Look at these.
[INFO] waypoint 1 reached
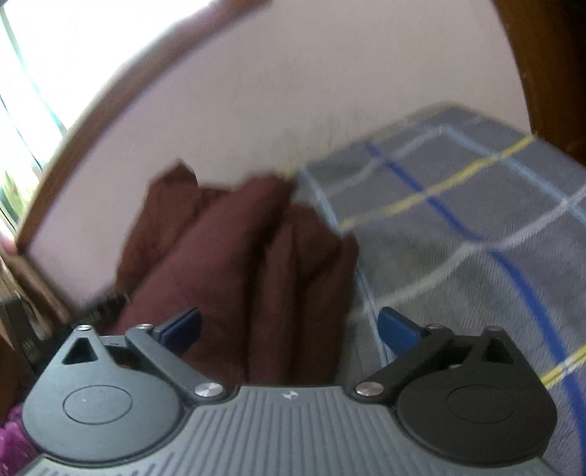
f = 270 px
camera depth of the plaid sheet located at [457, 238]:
20.1 cm
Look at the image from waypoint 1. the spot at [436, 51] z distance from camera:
45.7 cm
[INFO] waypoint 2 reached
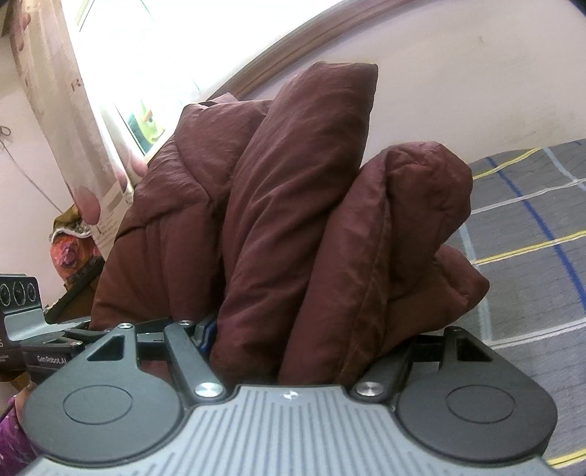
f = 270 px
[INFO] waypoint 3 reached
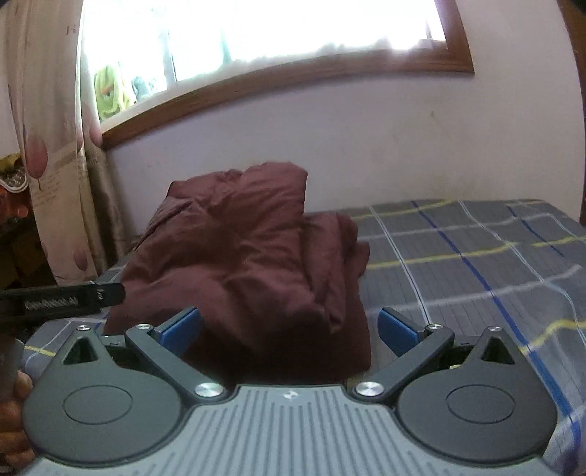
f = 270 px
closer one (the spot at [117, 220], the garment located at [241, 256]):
the garment located at [241, 256]
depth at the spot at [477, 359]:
6.1 cm
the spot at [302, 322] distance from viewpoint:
16.8 cm
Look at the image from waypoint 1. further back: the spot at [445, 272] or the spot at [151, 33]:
the spot at [151, 33]
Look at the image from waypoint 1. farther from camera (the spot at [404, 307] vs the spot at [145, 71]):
the spot at [145, 71]
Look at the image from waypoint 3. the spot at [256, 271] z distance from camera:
20.2 cm
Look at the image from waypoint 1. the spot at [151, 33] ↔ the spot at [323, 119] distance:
50.5 cm
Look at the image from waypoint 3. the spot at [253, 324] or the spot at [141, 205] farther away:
the spot at [141, 205]
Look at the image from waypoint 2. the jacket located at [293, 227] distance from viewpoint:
8.3 cm
